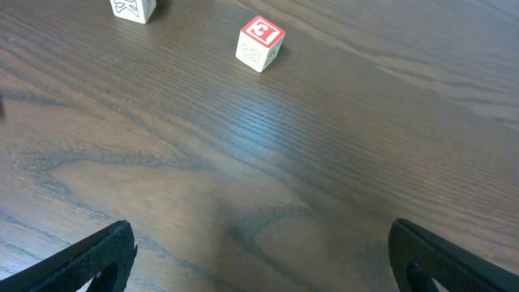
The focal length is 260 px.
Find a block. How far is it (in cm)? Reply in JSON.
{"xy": [262, 36], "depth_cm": 22.0}
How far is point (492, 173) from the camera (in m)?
0.251
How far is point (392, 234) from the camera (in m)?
0.092
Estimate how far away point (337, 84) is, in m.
0.257
